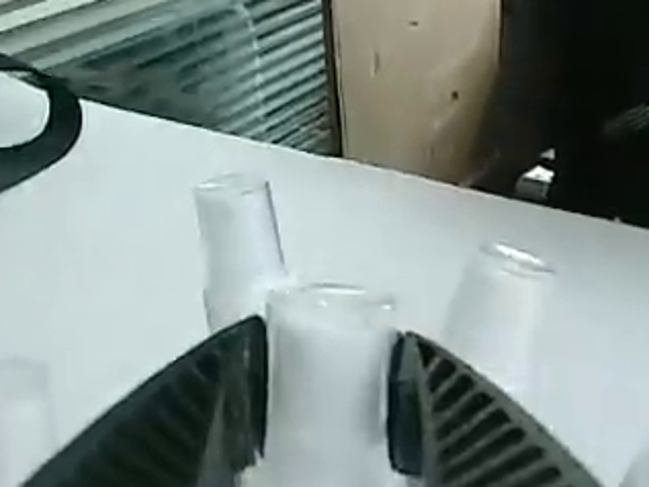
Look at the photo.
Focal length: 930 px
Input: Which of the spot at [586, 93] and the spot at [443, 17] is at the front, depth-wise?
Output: spot at [586, 93]
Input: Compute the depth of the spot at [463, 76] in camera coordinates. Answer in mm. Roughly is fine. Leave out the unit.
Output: 1247
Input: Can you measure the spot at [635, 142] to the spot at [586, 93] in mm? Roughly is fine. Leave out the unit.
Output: 42
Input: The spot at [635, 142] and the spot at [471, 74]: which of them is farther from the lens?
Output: spot at [471, 74]
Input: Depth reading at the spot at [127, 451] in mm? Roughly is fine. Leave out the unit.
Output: 108
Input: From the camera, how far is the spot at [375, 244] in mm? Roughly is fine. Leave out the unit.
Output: 487
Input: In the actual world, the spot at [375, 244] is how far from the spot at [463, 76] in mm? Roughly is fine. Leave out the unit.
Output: 809
